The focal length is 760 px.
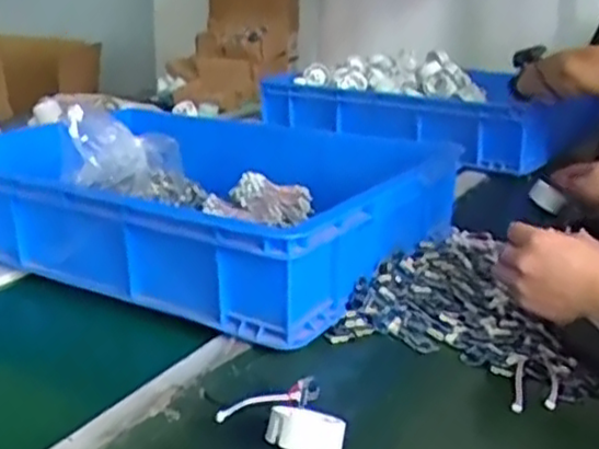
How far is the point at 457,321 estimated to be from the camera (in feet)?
2.526

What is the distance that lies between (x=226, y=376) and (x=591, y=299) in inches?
12.52

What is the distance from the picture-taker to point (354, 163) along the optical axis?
1078 mm

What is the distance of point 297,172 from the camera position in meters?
1.134

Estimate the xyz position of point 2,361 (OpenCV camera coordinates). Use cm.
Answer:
(-38.2, 17.7, 95.9)

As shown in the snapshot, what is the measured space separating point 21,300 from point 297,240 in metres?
0.429

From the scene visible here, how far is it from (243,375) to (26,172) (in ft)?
1.563

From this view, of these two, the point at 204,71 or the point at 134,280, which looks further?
the point at 204,71

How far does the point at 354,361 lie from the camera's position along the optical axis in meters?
0.701

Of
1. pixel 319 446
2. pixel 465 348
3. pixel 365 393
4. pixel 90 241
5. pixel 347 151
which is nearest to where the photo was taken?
pixel 319 446

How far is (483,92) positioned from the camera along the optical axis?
5.644 ft

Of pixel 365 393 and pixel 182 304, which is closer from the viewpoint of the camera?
pixel 365 393

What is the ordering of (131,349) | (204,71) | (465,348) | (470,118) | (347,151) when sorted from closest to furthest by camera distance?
1. (465,348)
2. (131,349)
3. (347,151)
4. (470,118)
5. (204,71)

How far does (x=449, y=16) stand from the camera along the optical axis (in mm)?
2405

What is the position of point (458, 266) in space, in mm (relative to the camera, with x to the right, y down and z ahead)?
(184, 49, 887)

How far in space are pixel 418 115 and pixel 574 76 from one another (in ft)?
0.920

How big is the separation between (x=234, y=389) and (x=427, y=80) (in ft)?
3.884

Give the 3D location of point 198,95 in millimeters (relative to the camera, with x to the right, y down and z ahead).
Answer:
(-289, -369, 2157)

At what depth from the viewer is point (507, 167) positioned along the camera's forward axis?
4.338 ft

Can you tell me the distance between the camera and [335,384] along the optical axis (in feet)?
2.171

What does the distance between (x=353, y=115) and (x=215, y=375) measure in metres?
0.901

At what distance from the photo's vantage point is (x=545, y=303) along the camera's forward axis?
68.9 centimetres

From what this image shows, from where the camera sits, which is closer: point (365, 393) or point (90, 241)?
point (365, 393)
